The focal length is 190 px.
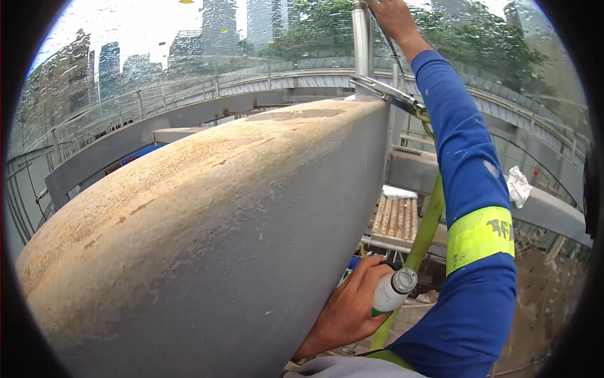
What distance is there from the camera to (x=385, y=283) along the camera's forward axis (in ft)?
0.651

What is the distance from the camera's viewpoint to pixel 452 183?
0.168 metres

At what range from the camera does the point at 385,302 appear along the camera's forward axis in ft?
0.610

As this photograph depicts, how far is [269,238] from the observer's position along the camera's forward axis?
0.297 feet

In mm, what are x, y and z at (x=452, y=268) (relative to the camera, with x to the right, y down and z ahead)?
(154, 82, 144)

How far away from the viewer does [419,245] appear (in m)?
0.406

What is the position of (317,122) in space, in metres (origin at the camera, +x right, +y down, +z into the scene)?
(0.010, -0.043, 0.118)

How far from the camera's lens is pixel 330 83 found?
263.4 cm

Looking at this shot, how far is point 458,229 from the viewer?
14.9 cm

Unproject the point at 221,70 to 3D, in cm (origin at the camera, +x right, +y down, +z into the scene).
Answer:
(-89.7, -130.7, 171.1)

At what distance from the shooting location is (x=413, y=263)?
0.420 m

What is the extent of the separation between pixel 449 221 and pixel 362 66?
368mm

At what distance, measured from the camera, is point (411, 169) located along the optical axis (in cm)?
47.7
